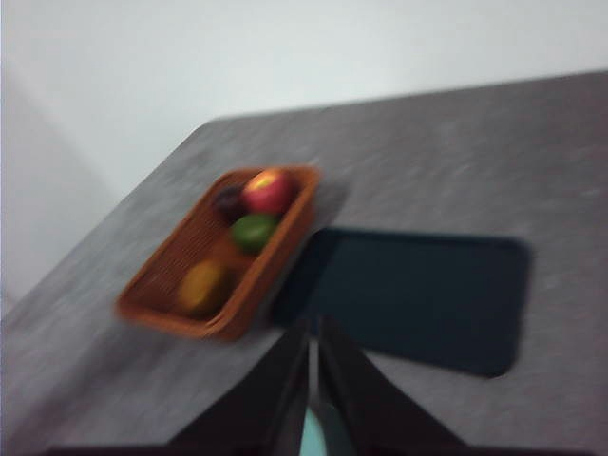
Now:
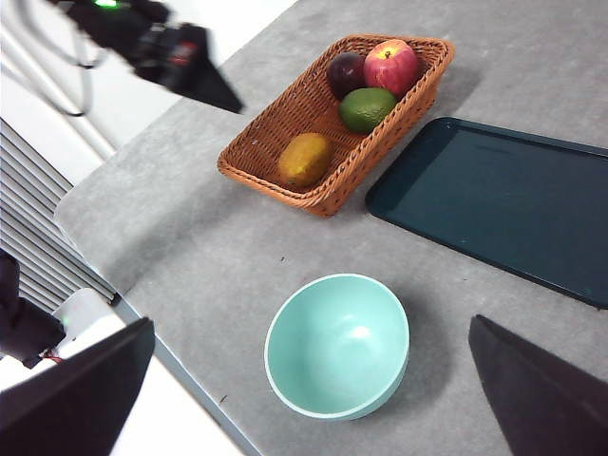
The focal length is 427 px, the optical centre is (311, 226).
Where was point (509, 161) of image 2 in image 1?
[384, 257]
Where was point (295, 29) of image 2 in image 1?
[182, 170]
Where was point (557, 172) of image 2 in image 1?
[422, 260]
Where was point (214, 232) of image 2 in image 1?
[121, 380]
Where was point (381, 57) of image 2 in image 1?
[259, 187]
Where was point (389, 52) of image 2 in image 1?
[264, 182]
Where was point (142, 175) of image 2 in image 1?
[35, 334]
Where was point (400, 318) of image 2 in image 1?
[316, 427]
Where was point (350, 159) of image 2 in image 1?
[247, 280]
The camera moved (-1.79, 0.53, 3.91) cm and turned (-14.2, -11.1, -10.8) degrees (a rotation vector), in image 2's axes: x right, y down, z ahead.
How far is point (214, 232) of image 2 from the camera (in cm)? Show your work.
Same point in image 1: (121, 380)
Lens distortion: small
Without the rotation = (121, 380) rotated by (14.2, 11.1, 10.8) degrees = (206, 236)
Shift in x = 206 - 214 = -8 px, too small to triangulate
Depth by eye ~ 55.9 cm
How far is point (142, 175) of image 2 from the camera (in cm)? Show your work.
Same point in image 1: (35, 334)
Lens distortion: small
Without the rotation = (35, 334) rotated by (14.2, 11.1, 10.8) degrees = (140, 181)
Shift in y = 181 - 175 = 6 px, too small to triangulate
Depth by eye ~ 71.3 cm
